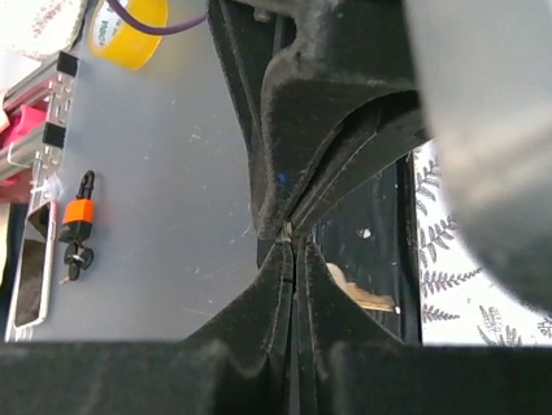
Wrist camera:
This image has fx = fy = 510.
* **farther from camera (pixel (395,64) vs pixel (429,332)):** pixel (429,332)
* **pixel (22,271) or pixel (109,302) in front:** pixel (109,302)
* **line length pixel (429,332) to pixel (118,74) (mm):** 499
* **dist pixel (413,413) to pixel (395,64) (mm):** 44
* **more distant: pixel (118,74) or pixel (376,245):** pixel (118,74)
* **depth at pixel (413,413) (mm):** 31
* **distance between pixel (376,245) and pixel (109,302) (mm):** 314
